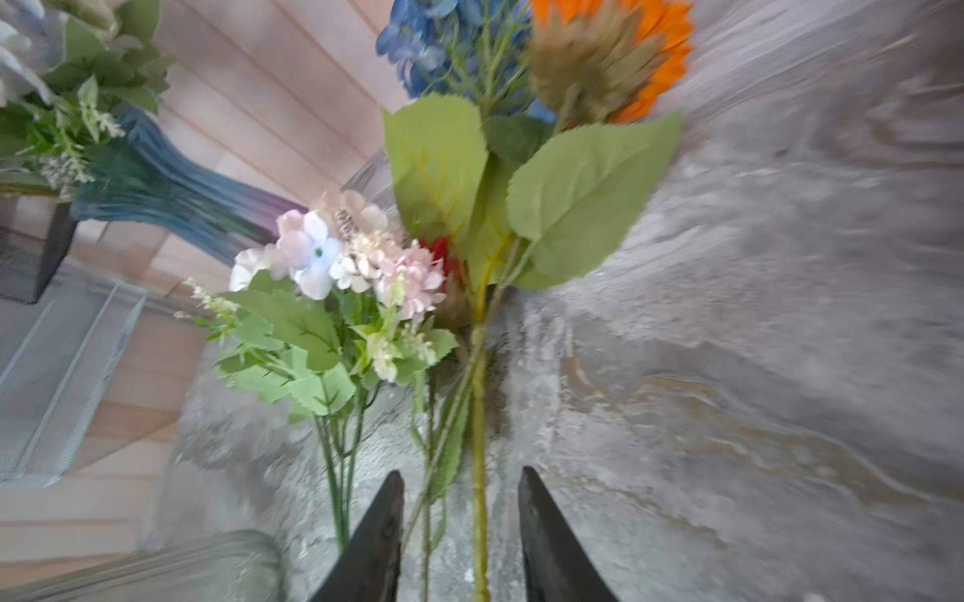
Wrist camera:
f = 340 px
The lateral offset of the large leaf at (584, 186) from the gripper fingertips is 2.3 inches to the right.
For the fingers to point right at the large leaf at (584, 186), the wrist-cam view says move up.
